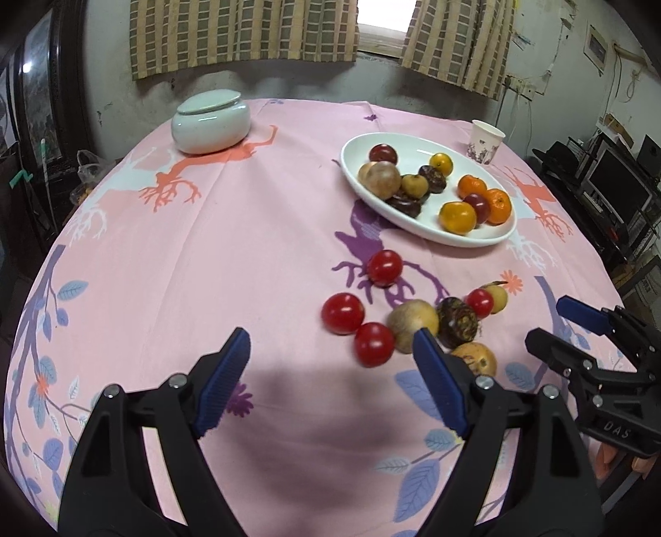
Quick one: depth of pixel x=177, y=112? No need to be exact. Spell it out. two hundred ninety-four millimetres
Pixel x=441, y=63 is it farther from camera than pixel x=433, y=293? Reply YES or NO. YES
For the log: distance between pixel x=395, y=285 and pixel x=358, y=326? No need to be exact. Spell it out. sixty-four millimetres
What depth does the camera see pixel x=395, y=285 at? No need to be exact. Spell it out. two hundred twenty-two millimetres
